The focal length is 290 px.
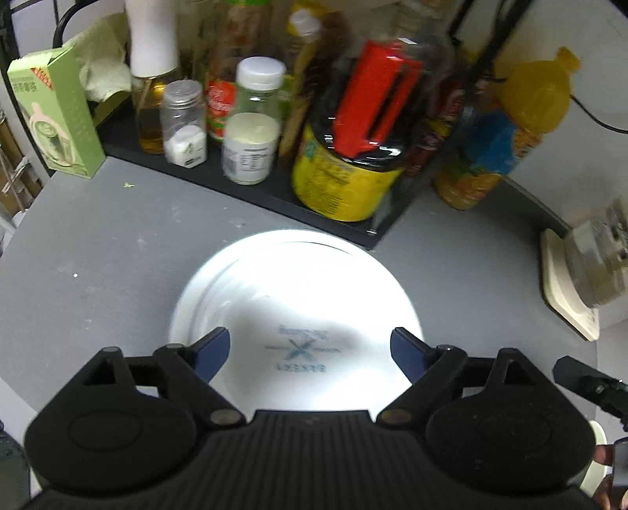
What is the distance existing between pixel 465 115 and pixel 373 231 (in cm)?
16.0

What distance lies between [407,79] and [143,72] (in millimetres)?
239

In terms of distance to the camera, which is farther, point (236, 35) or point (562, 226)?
point (562, 226)

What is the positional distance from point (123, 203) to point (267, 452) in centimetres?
32.4

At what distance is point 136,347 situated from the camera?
231 millimetres

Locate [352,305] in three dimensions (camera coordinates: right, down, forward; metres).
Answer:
(0.039, 0.042, 0.276)

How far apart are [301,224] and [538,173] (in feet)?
1.370

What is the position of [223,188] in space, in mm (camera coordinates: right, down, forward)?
(-95, -77, 307)

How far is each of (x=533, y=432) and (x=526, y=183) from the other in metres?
0.521

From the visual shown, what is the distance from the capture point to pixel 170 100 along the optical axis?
0.226 meters

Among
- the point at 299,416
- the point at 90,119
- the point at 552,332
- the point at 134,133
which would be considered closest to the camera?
the point at 299,416

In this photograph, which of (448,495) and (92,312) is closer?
(448,495)

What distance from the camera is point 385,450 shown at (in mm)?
49

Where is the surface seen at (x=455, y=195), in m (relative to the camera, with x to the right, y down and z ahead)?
(0.204, -0.091, 0.378)

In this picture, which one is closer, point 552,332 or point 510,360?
point 510,360

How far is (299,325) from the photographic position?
26.5 cm

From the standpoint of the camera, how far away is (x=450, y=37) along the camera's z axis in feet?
0.719

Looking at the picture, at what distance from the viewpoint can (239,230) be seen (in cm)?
30.2

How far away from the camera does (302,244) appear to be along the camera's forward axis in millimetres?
272

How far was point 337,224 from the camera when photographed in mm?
308

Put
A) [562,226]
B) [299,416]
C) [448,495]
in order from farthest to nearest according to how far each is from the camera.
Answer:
[562,226]
[299,416]
[448,495]

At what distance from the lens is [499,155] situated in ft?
0.961

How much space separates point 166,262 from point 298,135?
0.187m
